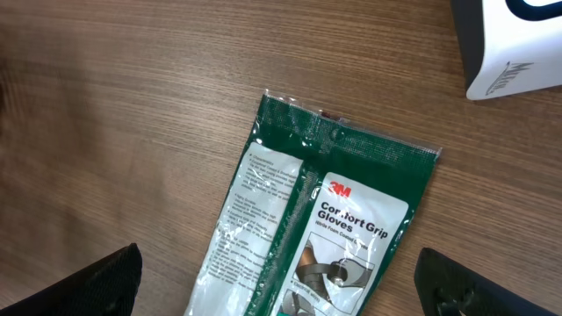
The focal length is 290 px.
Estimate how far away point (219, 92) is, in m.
0.26
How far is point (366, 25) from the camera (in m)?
0.22
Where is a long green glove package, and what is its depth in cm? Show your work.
Pixel: (328, 183)
Edge pixels: (225, 200), (390, 259)
Apparent span = √((390 − 225)² + (259 − 200)²) = 175 px
Real span ≈ 13.3 cm
Distance from the camera = focal length × real span / apparent span = 290 × 13.3 / 175 = 22.0 cm
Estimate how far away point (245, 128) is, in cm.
25.0
